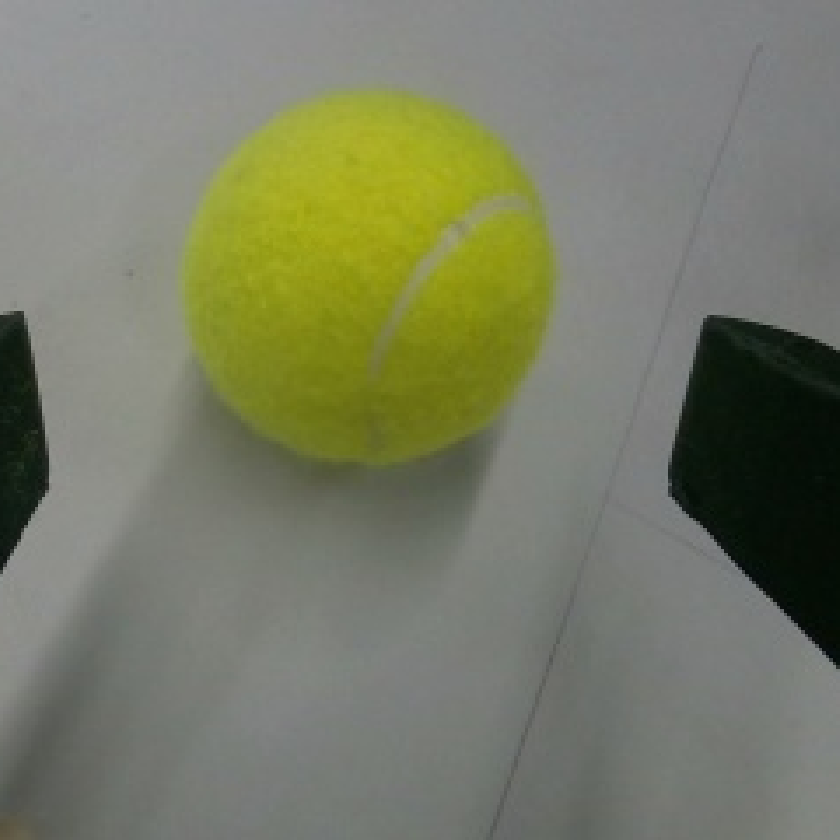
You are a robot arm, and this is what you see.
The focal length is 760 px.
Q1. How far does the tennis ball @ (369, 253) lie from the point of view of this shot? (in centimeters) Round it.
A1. 11 centimeters.

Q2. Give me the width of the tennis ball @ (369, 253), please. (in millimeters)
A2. 60 millimeters.

